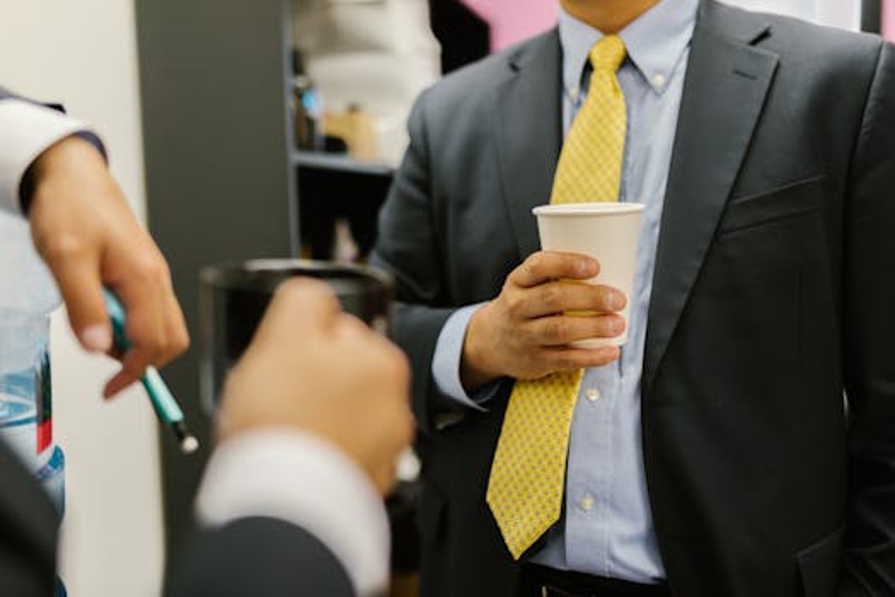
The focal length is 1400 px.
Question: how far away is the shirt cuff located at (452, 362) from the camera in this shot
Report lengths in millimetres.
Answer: 1293 mm.

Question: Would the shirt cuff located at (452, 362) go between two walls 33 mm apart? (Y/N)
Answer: N.

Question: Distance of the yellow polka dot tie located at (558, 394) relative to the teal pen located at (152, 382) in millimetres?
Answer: 419 mm.

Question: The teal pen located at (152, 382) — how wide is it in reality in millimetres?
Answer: 12 mm.

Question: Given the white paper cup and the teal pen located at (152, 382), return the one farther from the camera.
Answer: The white paper cup.

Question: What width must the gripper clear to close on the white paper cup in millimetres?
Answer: 77 mm.

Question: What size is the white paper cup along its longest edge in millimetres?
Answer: 113 mm.

